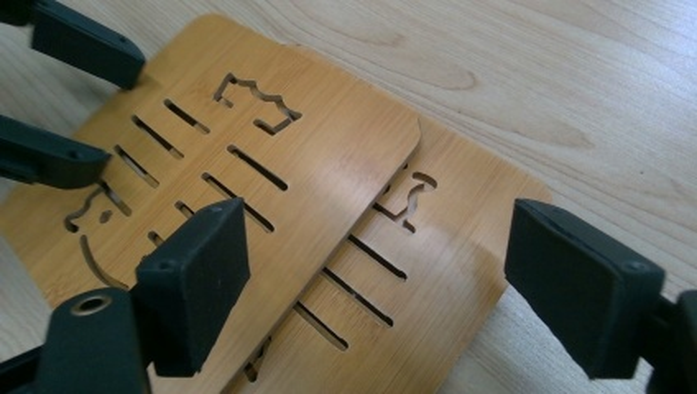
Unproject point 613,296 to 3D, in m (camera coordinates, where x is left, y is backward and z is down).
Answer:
(-0.046, -0.061, 0.017)

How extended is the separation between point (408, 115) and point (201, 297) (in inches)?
4.15

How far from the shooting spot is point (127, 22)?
203 mm

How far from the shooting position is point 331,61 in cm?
17.0

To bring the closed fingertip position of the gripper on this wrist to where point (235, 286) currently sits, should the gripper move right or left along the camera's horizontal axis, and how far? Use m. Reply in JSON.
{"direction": "left", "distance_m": 0.035}

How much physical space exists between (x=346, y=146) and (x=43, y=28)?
134 millimetres

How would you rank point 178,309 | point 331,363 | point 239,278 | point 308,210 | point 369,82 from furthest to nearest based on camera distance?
point 369,82 > point 308,210 > point 331,363 > point 239,278 > point 178,309

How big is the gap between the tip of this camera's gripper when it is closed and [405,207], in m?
0.022

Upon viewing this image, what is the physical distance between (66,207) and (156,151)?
43mm

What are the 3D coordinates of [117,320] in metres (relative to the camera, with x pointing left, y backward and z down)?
(0.035, -0.054, 0.019)

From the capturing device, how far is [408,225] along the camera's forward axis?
0.423ft

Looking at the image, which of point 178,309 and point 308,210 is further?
point 308,210

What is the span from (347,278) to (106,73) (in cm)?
14.6

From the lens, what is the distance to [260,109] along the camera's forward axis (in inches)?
6.11

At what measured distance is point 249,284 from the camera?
0.419 feet

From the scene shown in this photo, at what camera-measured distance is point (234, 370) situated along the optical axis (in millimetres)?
117

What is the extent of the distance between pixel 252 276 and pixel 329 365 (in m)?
0.041

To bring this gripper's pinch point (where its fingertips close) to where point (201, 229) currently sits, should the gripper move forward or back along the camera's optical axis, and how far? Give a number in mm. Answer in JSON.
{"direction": "back", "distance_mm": 38}

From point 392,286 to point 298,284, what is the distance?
0.106ft

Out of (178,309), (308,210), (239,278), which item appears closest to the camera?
(178,309)

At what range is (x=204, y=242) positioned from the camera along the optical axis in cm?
6.9

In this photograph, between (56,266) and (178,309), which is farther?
(56,266)

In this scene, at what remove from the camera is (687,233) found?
0.397 ft

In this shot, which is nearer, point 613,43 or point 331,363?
point 331,363

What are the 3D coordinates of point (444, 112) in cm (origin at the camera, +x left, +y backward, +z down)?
(-4.1, -15.2, -3.6)

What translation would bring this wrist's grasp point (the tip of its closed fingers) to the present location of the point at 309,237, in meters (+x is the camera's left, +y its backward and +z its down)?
(0.023, -0.018, 0.008)

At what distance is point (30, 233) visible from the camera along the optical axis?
0.481 ft
